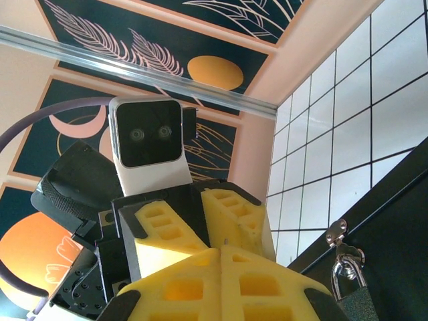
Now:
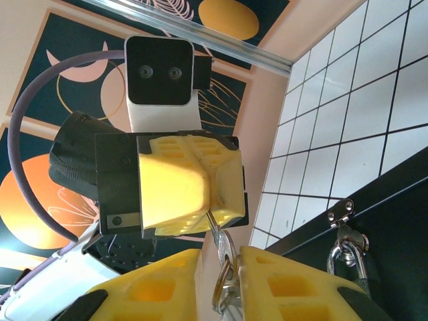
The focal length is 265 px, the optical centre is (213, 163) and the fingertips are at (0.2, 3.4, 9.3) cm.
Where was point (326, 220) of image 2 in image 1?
[325, 241]
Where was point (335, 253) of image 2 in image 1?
[337, 269]
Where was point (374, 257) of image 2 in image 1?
[371, 267]
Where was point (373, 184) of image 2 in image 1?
[361, 202]
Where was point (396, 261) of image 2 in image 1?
[389, 267]
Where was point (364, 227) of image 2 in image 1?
[358, 242]
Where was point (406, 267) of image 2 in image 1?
[398, 270]
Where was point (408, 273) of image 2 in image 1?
[401, 276]
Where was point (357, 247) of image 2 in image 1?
[355, 261]
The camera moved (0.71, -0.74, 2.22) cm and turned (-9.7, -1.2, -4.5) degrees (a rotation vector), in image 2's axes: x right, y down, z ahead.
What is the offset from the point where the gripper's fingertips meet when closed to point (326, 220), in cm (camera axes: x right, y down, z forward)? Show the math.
Same point in image 1: (325, 241)
Lens distortion: small
With the camera's turn undone = (325, 241) rotated by (9.7, 1.2, 4.5) degrees = (323, 203)
Disparity in y = 203 - 220 = -17 px
Pixels from centre = 203 - 163 = 40 px
Depth = (focal length · move down - pixels from centre · move ahead) / disparity = (265 · (-0.74) - 40 · 2.22) / (-17) = (-196.1 - 88.8) / (-17) = -284.9 / (-17) = 16.8 cm
Right of the camera = (x - centre x) · depth / focal length = (326 - 213) · 16.8 / 265 = 7.2 cm
Down from the camera = (y - centre y) · depth / focal length = (220 - 163) · 16.8 / 265 = 3.6 cm
From the fingertips = (right, down, depth) - fingertips = (7.2, 3.6, 16.8) - (0.2, 3.4, 9.3) = (7.0, 0.2, 7.5) cm
Would the fingertips close on that exact spot? no
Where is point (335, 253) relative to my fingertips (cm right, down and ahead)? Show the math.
Same point in image 1: (337, 269)
Lens distortion: small
With the camera's turn undone = (337, 269) rotated by (9.7, 1.2, 4.5) degrees = (330, 230)
Disparity in y = 230 - 253 = -23 px
Pixels from centre = 230 - 163 = 67 px
Depth = (focal length · move down - pixels from centre · move ahead) / disparity = (265 · (-0.74) - 67 · 2.22) / (-23) = (-196.1 - 148.74) / (-23) = -344.84 / (-23) = 15.0 cm
Right of the camera = (x - centre x) · depth / focal length = (335 - 213) · 15.0 / 265 = 6.9 cm
Down from the camera = (y - centre y) · depth / focal length = (253 - 163) · 15.0 / 265 = 5.1 cm
From the fingertips = (right, down, depth) - fingertips = (6.9, 5.1, 15.0) - (0.2, 3.4, 9.3) = (6.7, 1.7, 5.7) cm
Would the fingertips close on that exact spot? no
